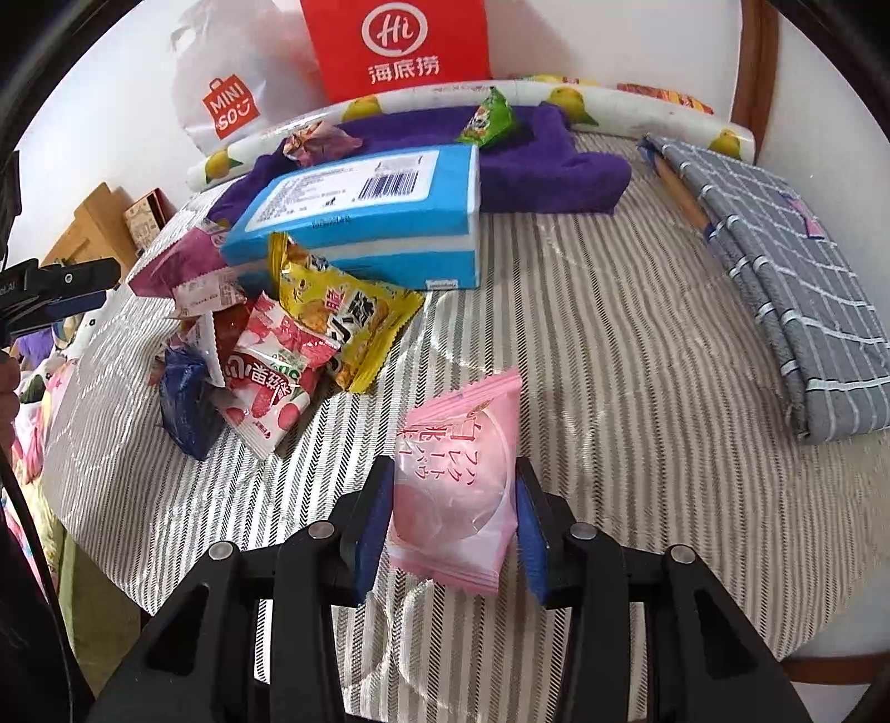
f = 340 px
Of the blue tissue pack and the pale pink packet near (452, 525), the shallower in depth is the pale pink packet.
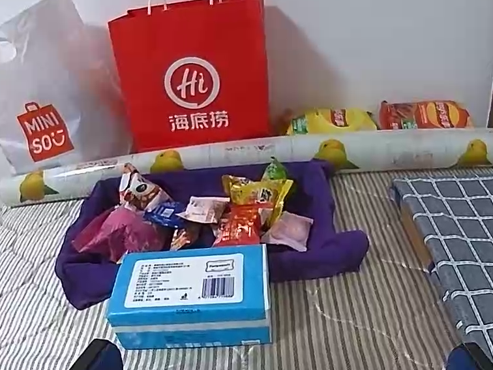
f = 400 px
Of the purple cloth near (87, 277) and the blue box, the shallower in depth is the blue box.
